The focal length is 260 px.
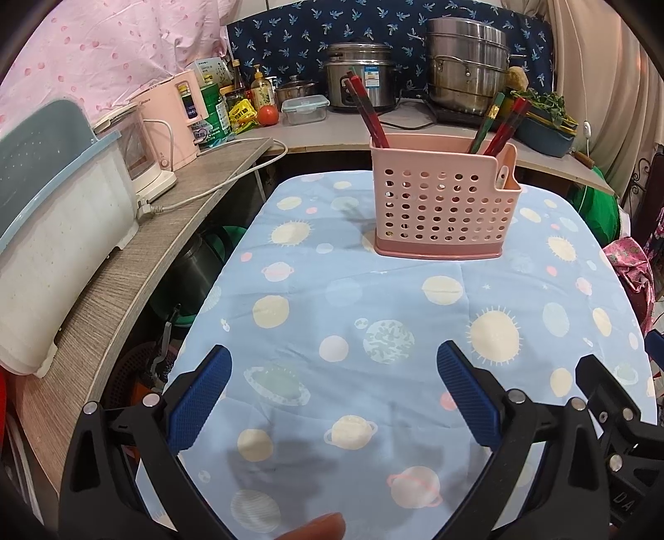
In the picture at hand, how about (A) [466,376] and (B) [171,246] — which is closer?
(A) [466,376]

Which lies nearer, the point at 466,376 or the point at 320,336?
the point at 466,376

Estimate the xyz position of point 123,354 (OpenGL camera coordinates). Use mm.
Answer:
(-518, -211, -449)

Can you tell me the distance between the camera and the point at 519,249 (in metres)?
0.301

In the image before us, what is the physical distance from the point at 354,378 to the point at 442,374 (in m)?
0.137

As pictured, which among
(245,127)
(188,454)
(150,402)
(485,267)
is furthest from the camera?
(245,127)

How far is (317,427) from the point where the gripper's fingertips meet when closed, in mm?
124

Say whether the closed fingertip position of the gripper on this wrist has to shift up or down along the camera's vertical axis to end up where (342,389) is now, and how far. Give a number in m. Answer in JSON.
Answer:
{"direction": "down", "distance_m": 0.076}

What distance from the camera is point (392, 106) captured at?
74.0 cm

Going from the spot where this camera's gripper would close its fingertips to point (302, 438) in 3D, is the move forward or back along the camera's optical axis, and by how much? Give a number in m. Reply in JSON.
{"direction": "forward", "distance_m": 0.058}

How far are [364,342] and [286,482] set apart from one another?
15.8cm

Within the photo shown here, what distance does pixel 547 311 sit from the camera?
226 millimetres

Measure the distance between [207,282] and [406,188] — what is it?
48.5 centimetres

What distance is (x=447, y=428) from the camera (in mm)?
176

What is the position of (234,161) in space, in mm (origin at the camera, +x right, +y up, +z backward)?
(-206, 226, -473)

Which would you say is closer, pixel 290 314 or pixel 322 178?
pixel 290 314

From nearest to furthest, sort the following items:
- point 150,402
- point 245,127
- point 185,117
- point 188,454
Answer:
point 150,402 < point 188,454 < point 185,117 < point 245,127

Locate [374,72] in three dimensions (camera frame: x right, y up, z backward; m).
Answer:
(0.131, 0.617, -0.618)

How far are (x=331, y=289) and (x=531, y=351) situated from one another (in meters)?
0.247

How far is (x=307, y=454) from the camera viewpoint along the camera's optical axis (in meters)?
0.178

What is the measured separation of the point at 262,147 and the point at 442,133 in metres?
0.464

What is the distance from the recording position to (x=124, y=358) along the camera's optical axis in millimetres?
442

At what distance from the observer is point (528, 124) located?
1.586 ft

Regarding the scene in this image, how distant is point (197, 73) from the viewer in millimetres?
668

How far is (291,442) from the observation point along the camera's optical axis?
18.7 centimetres

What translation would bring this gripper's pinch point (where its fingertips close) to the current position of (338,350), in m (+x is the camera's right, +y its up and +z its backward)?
(0.006, -0.046, -0.117)

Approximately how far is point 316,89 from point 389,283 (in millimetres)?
909
